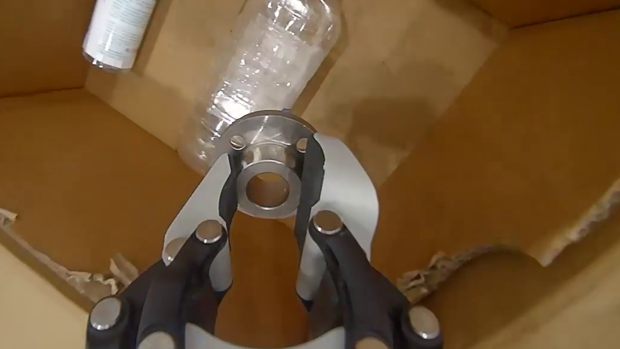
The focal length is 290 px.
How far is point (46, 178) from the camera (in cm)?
17.4
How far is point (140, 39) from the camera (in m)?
0.23
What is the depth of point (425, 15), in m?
0.19
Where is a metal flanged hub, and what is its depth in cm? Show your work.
Location: (264, 139)
Endpoints: (248, 213), (271, 111)
Span in the image = √((271 − 248)² + (213 − 111)²) = 105 px
Physical span ≈ 5.0 cm
Distance = focal length × physical span ÷ span in the image = 290 × 5.0 ÷ 105 = 13.8 cm
